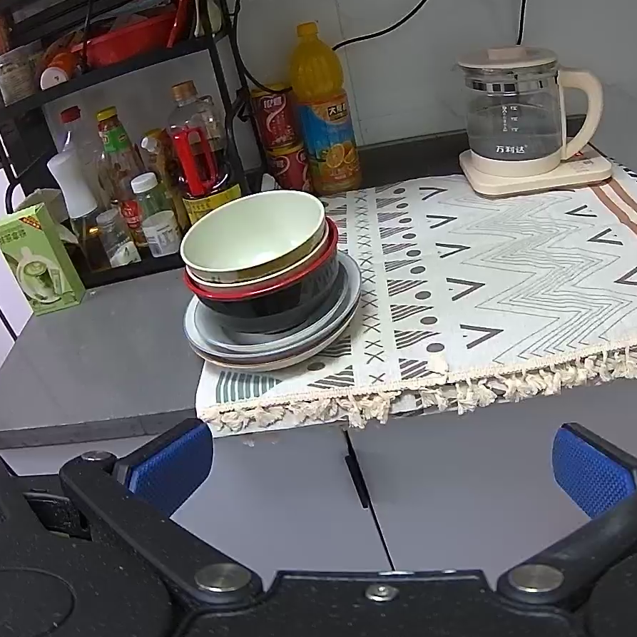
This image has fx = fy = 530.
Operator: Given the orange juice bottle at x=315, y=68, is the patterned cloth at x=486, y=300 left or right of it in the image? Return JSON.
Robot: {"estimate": "right"}
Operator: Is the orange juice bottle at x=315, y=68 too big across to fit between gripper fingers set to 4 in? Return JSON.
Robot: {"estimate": false}
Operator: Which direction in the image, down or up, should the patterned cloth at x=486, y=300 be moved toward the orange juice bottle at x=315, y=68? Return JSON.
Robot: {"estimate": "up"}
